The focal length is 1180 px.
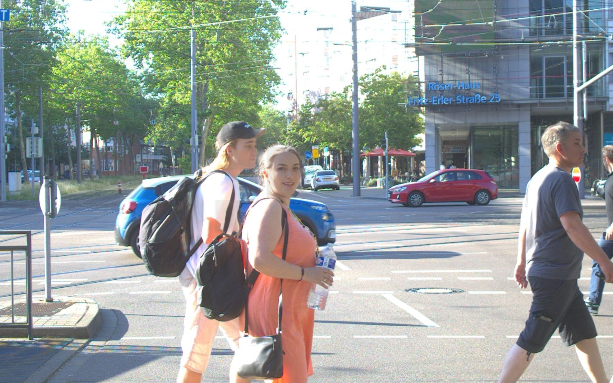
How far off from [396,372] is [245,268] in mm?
4045

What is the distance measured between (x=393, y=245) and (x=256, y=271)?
747 inches

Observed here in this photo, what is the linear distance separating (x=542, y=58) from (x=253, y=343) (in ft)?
196

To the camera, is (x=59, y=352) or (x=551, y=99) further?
(x=551, y=99)

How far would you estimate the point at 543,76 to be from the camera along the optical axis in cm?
6184

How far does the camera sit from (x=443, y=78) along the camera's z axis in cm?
6513

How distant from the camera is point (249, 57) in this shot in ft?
249

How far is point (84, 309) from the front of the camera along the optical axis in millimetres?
12130

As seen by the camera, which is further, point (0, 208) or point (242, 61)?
point (242, 61)

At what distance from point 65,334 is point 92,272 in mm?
7929

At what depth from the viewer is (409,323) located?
466 inches

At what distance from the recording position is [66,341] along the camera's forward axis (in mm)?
10706

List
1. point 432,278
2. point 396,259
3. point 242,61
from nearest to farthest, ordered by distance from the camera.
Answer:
point 432,278
point 396,259
point 242,61

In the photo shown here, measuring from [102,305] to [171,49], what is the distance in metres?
58.0

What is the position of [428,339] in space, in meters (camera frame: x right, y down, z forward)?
(1.12, 1.35, 10.89)

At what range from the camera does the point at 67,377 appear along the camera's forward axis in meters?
8.89

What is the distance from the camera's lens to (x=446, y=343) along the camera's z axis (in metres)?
10.6

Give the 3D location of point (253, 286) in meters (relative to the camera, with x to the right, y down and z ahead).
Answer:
(-0.24, 0.43, 5.33)

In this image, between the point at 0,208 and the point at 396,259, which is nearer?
the point at 396,259

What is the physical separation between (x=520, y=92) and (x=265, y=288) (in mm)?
59698

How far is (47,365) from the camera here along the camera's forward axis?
30.4 ft

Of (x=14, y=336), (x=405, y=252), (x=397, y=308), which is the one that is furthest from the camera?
(x=405, y=252)

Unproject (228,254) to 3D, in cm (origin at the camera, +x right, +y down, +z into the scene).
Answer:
(-36, 29, 550)
